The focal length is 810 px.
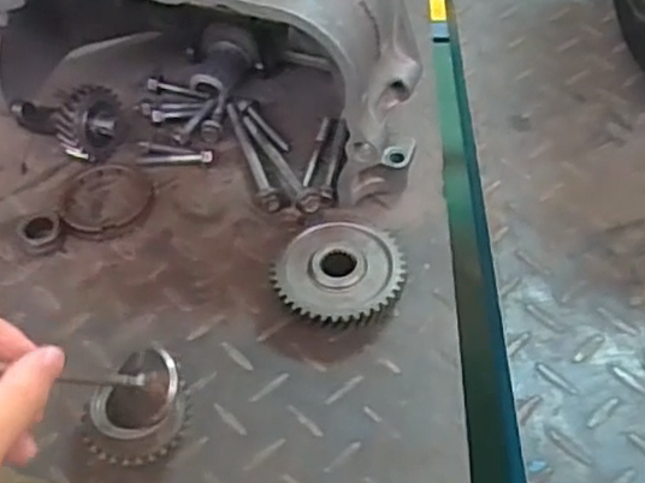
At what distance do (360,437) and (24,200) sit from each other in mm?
274

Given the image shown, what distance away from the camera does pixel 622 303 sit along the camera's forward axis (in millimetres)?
462

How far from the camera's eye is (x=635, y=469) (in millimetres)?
397

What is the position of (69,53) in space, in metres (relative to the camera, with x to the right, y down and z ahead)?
(-0.194, -0.145, 0.611)

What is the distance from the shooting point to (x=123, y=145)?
556mm

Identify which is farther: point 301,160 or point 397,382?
point 301,160

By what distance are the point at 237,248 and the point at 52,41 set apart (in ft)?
0.72

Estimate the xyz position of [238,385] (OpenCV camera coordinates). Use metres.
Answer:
(-0.045, 0.077, 0.428)

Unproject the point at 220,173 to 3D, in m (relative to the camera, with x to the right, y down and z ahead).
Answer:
(-0.067, -0.045, 0.532)

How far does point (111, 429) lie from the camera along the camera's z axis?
1.271 feet

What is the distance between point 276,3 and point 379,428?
0.733 feet

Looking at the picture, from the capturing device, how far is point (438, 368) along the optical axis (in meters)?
0.44

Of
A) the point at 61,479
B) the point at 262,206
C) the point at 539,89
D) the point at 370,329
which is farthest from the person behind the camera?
the point at 539,89

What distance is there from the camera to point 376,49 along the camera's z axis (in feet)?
1.49

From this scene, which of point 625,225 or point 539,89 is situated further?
point 539,89

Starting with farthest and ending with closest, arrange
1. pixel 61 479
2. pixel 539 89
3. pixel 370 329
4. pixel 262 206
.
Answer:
pixel 539 89 > pixel 262 206 > pixel 370 329 > pixel 61 479

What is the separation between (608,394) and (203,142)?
0.976ft

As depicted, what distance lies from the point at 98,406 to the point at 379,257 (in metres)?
0.17

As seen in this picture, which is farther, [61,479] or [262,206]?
[262,206]

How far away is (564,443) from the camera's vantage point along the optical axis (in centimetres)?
40.3

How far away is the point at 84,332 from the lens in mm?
452

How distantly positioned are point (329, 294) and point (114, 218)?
16.0cm

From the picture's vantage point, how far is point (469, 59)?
59.7 centimetres
